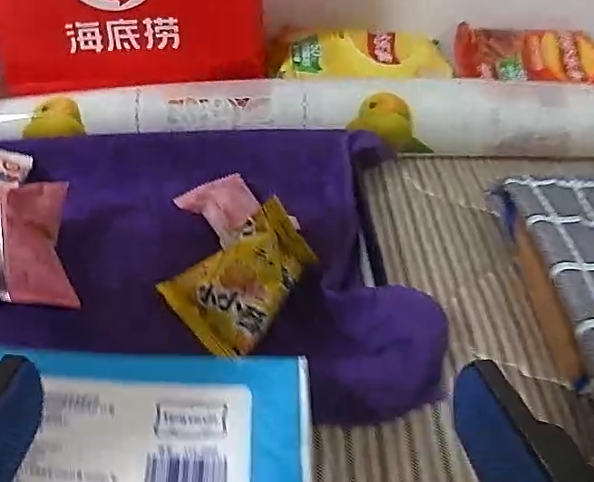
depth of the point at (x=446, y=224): 38.6 centimetres
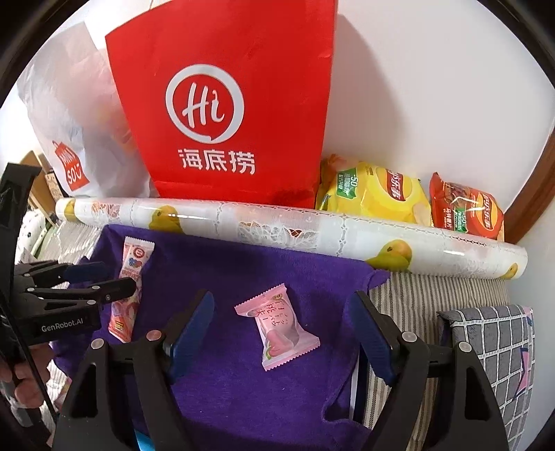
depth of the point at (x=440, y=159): 25.9 centimetres
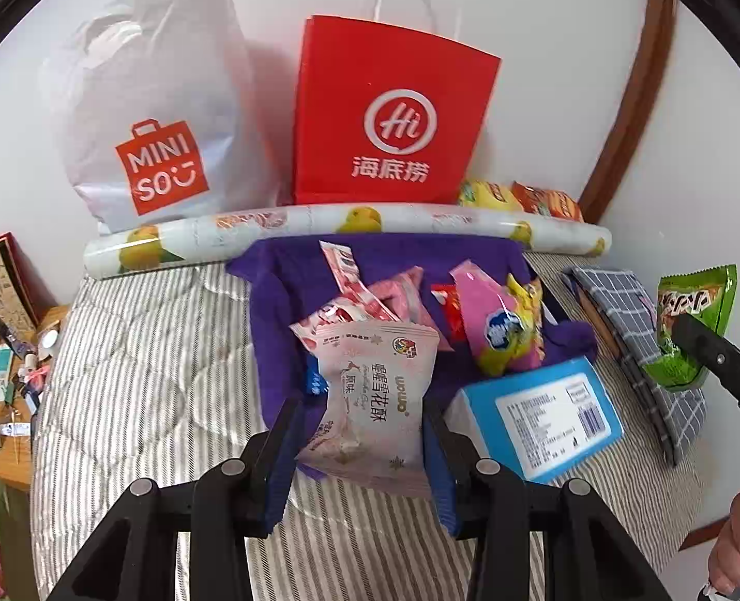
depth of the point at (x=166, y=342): 24.8 centimetres
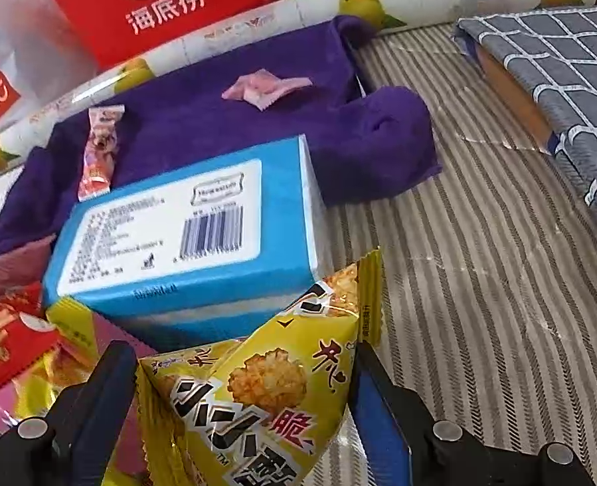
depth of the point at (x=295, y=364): 9.4 centimetres
